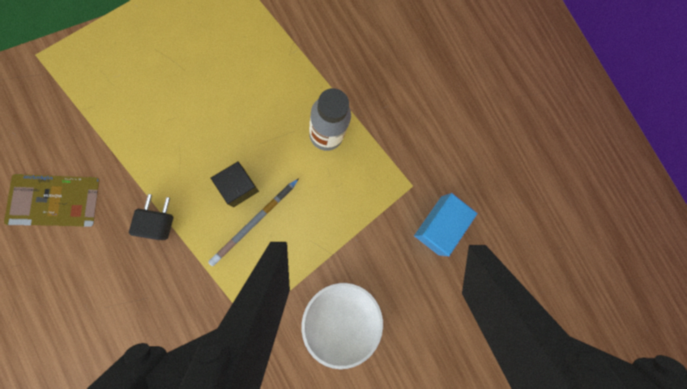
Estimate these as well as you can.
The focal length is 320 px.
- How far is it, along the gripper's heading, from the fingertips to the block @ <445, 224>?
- Around 9.1in
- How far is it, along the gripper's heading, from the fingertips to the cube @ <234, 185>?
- Around 8.5in
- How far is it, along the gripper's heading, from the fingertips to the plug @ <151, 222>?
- Around 7.7in
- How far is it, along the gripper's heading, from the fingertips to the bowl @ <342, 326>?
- Around 7.4in
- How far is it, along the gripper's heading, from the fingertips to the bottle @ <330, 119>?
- Around 8.2in
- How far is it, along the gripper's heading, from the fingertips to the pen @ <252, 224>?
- Around 8.8in
